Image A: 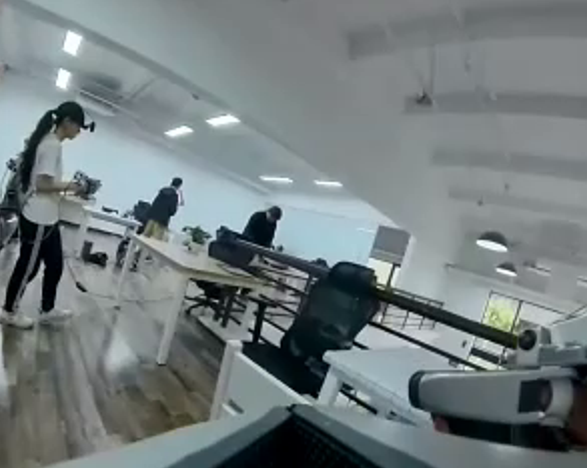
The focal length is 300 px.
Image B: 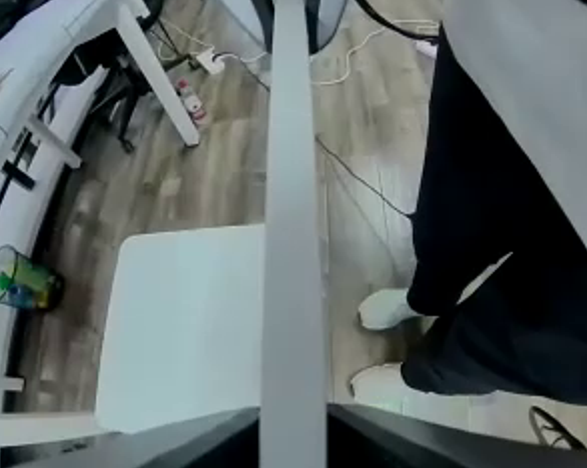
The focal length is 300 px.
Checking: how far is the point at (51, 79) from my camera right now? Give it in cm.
52 centimeters
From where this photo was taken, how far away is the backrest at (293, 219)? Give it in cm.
11 centimeters
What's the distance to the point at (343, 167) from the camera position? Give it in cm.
114 centimeters
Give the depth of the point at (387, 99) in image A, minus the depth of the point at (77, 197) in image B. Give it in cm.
292 centimeters
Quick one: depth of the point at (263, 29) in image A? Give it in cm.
270 centimeters
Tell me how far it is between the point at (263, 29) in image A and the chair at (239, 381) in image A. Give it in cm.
316 centimeters
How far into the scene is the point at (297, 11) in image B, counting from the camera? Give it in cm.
16 centimeters
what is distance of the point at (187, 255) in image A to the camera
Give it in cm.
262 centimeters
